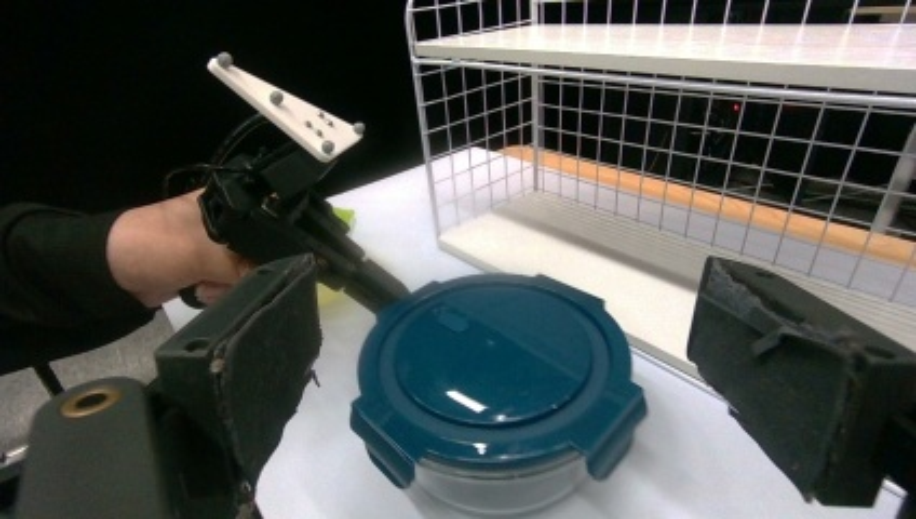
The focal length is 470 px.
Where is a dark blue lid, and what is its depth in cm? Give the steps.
Position in the image: (497, 390)
Endpoints: (360, 384), (629, 372)
Size in pixels = √((629 - 360)² + (384 - 372)²) = 269 px
Physical size ≈ 13.7 cm
Distance from the camera = focal length · physical size / size in pixels = 470 · 13.7 / 269 = 23.9 cm
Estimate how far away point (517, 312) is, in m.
0.282
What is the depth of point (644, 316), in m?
0.352
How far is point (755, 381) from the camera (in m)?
0.078
